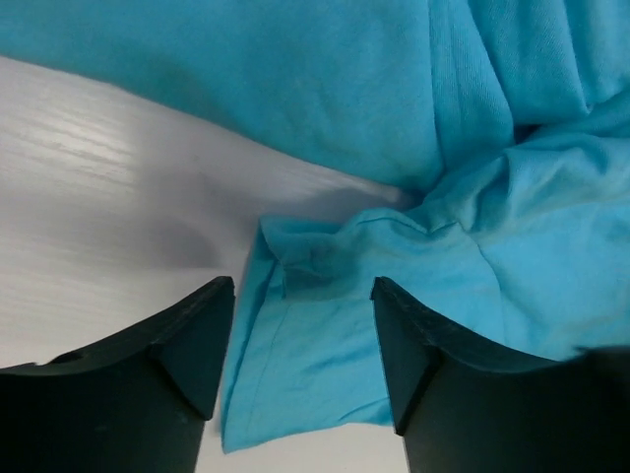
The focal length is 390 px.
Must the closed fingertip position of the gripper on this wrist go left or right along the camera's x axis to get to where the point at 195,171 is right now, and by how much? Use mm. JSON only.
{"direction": "left", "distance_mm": 38}

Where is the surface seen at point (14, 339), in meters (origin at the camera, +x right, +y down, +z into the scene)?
(-0.121, 0.039, 0.152)

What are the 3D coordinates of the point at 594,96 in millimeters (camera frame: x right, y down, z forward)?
(89, -47, 122)

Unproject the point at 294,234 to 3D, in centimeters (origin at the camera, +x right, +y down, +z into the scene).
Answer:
(-0.9, -0.3, 14.9)

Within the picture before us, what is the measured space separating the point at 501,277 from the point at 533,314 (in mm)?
44

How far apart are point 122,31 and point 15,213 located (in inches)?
2.82

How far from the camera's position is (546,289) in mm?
211

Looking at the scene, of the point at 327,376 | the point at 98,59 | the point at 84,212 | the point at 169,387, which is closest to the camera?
the point at 169,387

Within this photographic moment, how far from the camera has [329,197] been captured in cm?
15.6

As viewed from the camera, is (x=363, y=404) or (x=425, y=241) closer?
(x=425, y=241)

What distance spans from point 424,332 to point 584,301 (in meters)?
0.191

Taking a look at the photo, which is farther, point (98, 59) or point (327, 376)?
point (327, 376)

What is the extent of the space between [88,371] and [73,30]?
0.326 feet

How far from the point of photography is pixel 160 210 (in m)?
0.141

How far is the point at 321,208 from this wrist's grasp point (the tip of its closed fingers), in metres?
0.032

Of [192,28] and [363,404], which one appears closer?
[192,28]

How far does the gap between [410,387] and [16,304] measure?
147 mm

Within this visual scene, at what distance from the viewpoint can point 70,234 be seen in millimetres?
137

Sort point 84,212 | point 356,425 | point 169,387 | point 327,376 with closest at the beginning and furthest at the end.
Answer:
point 169,387 < point 84,212 < point 327,376 < point 356,425

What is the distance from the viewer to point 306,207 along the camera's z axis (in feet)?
0.509

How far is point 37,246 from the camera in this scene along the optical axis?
5.40 inches

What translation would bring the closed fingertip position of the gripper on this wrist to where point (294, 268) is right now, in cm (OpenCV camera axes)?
(-0.3, -0.6, 0.5)

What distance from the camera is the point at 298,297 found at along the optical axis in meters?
0.165

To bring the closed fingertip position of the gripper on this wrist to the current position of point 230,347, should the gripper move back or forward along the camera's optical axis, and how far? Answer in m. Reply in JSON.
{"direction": "forward", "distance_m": 0.031}

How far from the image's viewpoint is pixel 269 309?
0.564 ft

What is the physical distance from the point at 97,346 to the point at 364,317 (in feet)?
0.425

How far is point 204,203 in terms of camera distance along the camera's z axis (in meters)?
0.144
